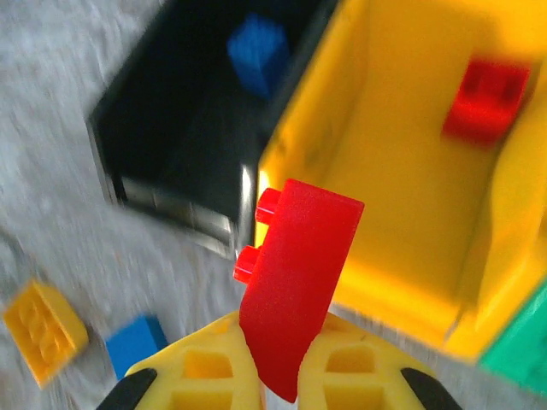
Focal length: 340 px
Please state how far the blue lego at <259, 53> has to travel left/right, up/down and forward/back, in directions relative to the camera, to get to the green container at <521, 350>. (in cm)
=> Right: 11.6 cm, then down: 17.0 cm, then back: 9.6 cm
To get the black container at <171, 137> to the yellow lego at <44, 329>, which way does it have to go in the frame: down or up?
=> Down
Horizontally in the photo, is the path from the black container at <171, 137> to the yellow-orange container at <402, 179> to the right or to the left?
=> Right
one word, left or right: which side of the yellow lego at <44, 329> is the yellow-orange container at <402, 179> on in the picture?
=> Right
As seen in the frame, should the green container at <521, 350> be carried up or down to reach the red lego at <297, 273>?
=> Up
To get the yellow-orange container at <402, 179> to the red lego at <297, 273>, which way does it have to go in the frame: down or up?
=> Down
